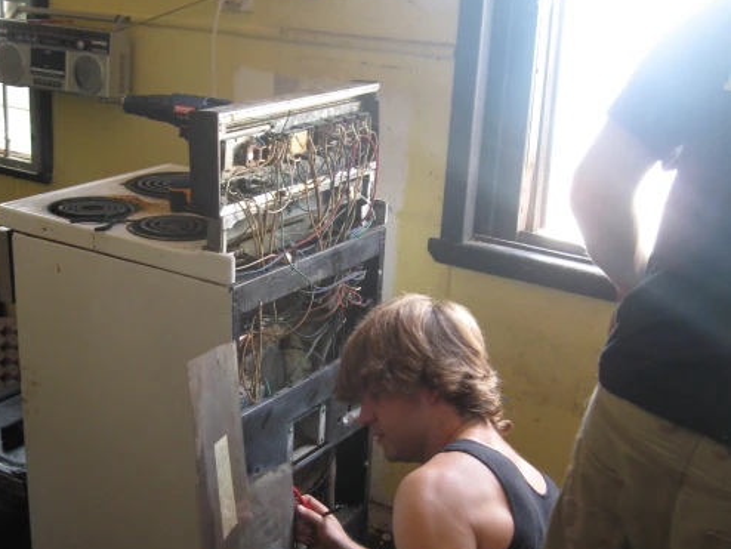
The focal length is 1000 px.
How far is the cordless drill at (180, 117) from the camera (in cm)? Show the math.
Opposite edges: (127, 96), (226, 104)
Physical span: about 22.2 cm
Span in the image = sqrt((226 - 127)^2 + (104 - 96)^2) = 99 px
Distance = focal length * physical span / span in the image = 1000 * 22.2 / 99 = 224.2 cm
